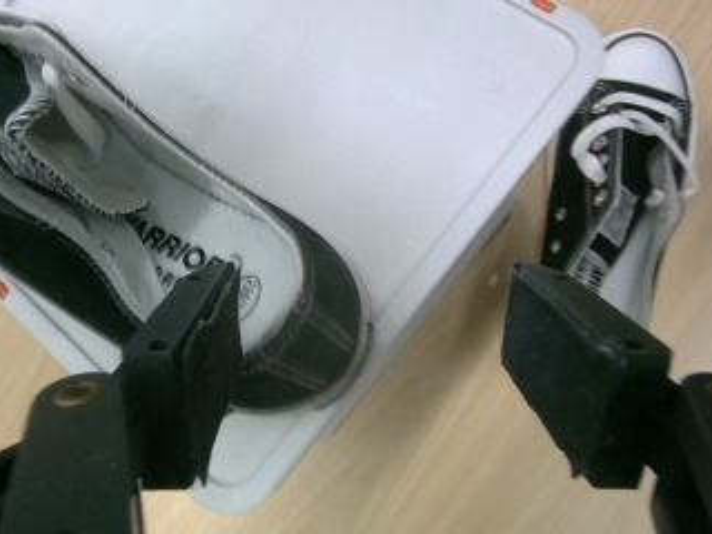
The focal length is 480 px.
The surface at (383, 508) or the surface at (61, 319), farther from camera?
The surface at (383, 508)
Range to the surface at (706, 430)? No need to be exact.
0.06 metres
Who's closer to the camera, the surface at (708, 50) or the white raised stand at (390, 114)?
The white raised stand at (390, 114)
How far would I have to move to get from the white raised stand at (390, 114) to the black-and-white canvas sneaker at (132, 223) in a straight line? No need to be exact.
0.11 metres
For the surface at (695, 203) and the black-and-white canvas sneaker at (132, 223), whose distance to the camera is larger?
The surface at (695, 203)
